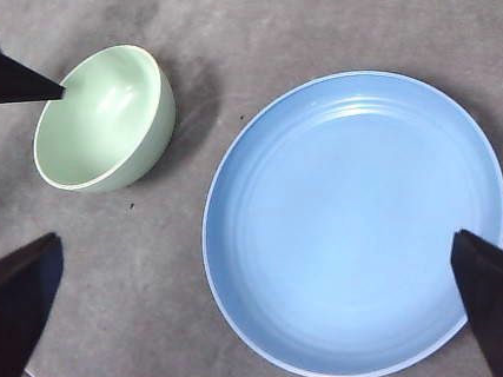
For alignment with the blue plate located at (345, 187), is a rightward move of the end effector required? yes
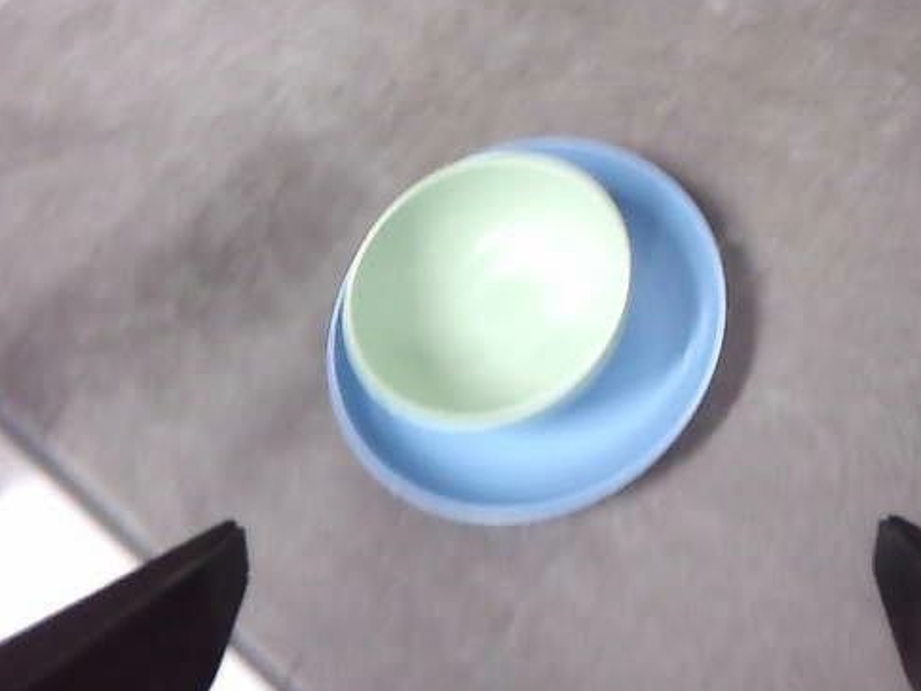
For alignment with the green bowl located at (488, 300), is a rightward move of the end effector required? no
